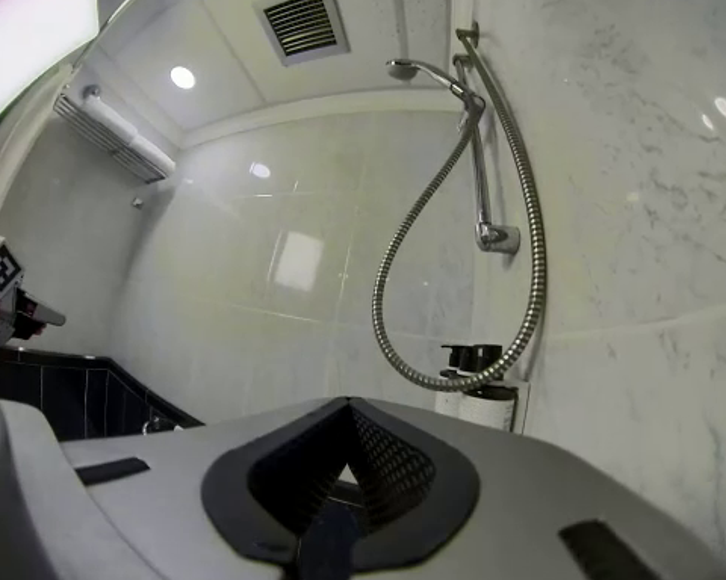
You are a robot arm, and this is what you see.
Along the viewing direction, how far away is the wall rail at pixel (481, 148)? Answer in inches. 14.4
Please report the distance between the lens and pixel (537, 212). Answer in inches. 9.2
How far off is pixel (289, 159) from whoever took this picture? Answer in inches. 29.8
